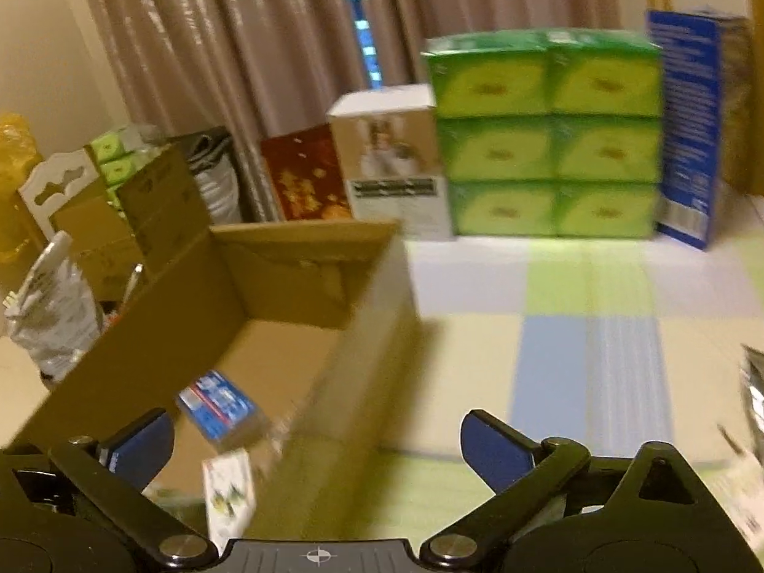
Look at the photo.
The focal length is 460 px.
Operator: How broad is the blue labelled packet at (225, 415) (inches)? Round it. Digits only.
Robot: 2
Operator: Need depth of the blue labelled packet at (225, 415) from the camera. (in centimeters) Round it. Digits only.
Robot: 39
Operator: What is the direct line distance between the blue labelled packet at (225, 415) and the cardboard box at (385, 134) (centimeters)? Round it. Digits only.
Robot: 36
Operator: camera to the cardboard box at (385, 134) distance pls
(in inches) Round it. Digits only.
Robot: 20
